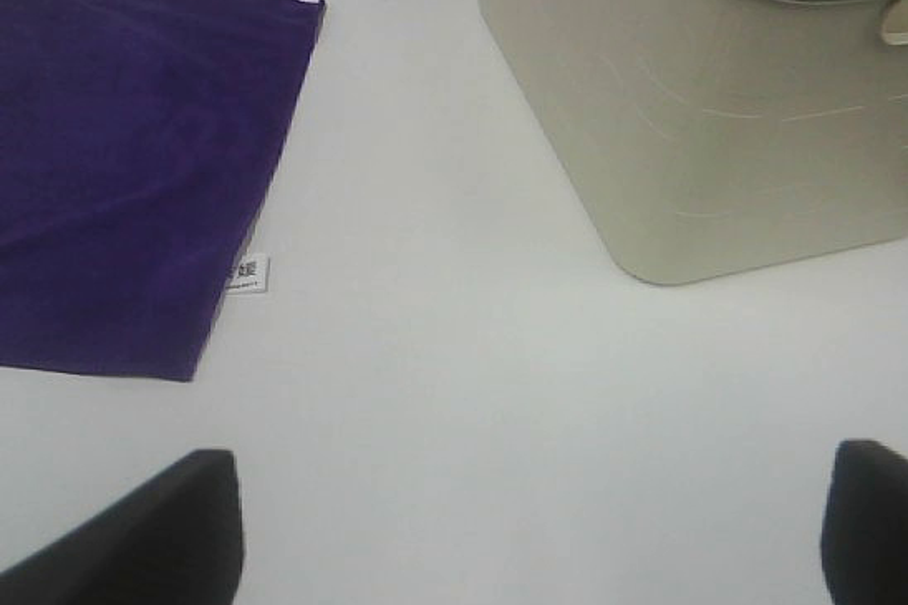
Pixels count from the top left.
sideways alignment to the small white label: 142 millimetres to the left
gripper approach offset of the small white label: 321 millimetres
